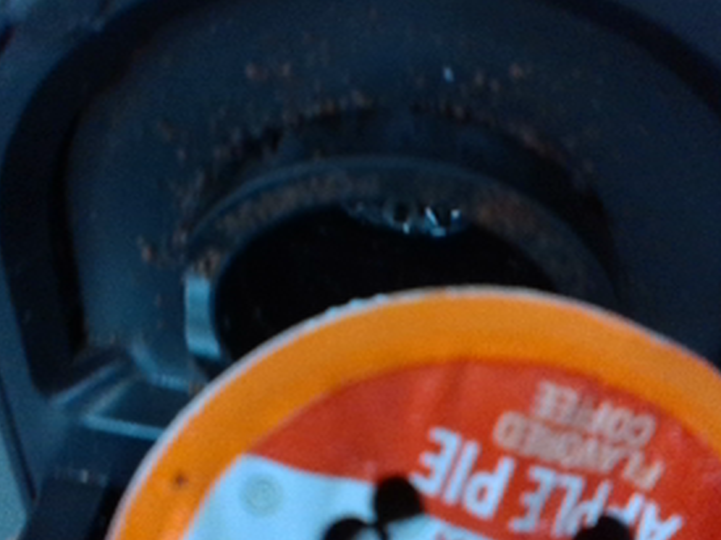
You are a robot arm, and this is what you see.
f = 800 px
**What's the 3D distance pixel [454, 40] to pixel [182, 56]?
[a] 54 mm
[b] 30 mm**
b

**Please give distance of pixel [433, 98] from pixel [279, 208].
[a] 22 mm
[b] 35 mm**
a

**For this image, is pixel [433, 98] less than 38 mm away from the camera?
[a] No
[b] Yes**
a

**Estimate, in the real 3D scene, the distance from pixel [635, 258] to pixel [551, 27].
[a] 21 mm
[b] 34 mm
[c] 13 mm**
b

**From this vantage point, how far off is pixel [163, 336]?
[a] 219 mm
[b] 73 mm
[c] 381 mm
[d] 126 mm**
d

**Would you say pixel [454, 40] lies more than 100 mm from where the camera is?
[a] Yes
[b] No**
b

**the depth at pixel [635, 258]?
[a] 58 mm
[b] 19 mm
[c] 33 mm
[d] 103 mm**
d

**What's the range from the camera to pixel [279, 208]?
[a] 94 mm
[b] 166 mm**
a

